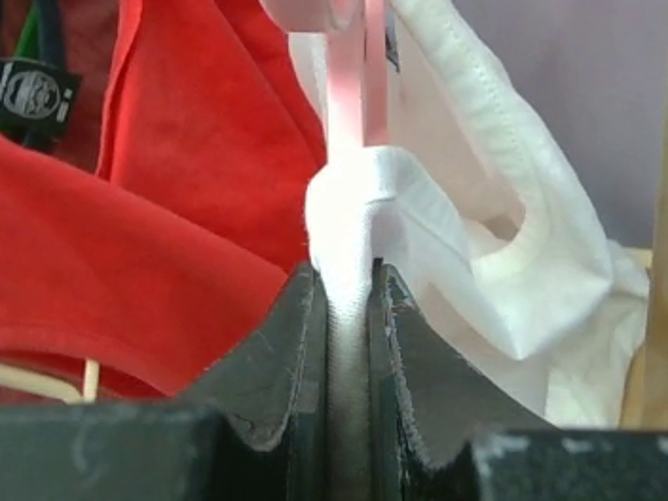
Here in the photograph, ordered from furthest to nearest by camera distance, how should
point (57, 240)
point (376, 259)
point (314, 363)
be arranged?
point (57, 240) → point (376, 259) → point (314, 363)

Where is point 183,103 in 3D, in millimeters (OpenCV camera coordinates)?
(-72, -70, 355)

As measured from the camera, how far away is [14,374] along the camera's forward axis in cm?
24.4

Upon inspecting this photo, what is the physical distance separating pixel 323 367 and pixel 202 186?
0.269 m

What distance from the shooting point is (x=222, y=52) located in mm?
369

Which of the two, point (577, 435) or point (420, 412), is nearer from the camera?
point (577, 435)

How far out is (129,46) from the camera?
0.326m

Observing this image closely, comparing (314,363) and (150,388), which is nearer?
(314,363)

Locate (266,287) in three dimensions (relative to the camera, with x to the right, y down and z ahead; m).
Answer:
(-0.031, 0.017, 0.348)

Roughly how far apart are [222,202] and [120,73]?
82 millimetres

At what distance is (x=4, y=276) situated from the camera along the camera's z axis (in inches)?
9.29

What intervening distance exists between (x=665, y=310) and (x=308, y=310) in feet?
0.851

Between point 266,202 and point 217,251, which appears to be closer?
point 217,251

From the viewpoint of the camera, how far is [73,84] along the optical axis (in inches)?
14.97

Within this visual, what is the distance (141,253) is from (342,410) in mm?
196

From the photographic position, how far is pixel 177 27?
34.9 cm

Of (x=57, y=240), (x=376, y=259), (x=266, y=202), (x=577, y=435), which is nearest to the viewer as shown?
(x=577, y=435)

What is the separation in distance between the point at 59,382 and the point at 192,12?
0.597 ft

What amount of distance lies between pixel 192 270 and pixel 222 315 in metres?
0.038

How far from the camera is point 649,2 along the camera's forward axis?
0.396 meters

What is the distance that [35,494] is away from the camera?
3.3 centimetres

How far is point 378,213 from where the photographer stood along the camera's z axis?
0.433 feet

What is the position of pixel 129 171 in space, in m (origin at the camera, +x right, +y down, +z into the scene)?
(-0.086, -0.033, 0.315)
